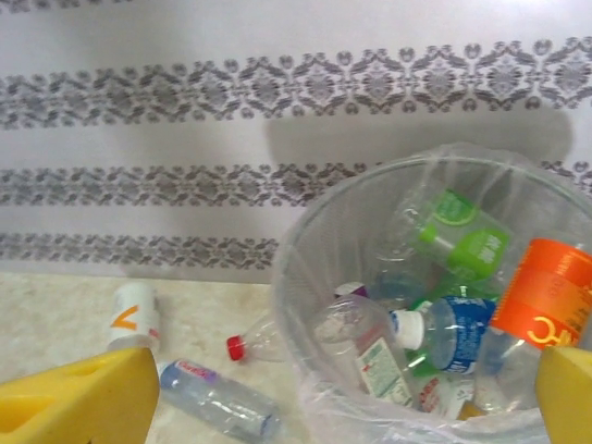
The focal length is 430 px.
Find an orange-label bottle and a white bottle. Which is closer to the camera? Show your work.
Orange-label bottle: pixel (545, 306), depth ≈ 29.2 cm
White bottle: pixel (134, 324), depth ≈ 58.9 cm
Comparison: 29.2 < 58.9
Closer to the camera: orange-label bottle
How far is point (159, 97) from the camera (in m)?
0.480
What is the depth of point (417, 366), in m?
0.360
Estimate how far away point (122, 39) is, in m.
0.437
